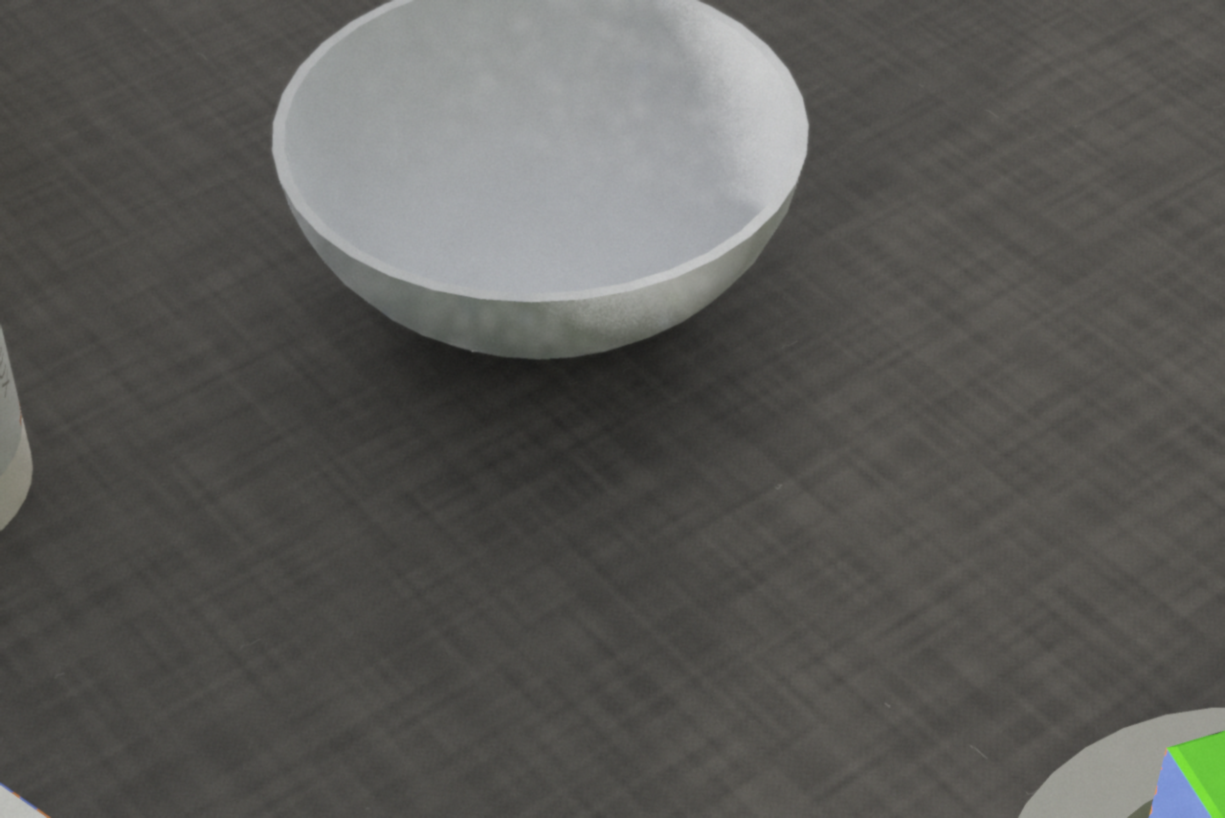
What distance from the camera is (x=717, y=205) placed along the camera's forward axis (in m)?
0.655

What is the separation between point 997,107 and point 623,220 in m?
0.121

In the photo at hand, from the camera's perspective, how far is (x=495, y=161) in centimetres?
67.9

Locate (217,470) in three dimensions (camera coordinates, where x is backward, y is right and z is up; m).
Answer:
(-0.603, -0.097, -0.015)

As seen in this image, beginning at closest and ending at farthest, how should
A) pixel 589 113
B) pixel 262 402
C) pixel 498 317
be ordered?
pixel 498 317, pixel 262 402, pixel 589 113

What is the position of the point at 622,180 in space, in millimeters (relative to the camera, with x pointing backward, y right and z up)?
(-675, 3, 63)

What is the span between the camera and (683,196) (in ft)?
2.180

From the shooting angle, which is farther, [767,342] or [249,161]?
[249,161]

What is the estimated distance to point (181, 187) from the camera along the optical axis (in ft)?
2.236

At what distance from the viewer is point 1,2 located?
29.34 inches

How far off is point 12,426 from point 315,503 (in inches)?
2.90

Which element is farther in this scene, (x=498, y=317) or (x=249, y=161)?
(x=249, y=161)

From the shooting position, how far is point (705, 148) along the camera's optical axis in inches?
26.17

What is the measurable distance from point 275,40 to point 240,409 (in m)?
0.157

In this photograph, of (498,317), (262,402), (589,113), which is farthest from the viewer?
(589,113)

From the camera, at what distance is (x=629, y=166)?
0.676m

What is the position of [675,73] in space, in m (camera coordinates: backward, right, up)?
(-0.671, 0.017, 0.092)

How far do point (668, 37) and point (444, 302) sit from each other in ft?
0.422

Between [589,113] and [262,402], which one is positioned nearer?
[262,402]

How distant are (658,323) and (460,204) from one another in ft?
0.313

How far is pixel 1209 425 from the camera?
61.3 cm

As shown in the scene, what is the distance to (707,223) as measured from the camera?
2.145ft

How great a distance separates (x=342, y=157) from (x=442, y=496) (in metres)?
0.109
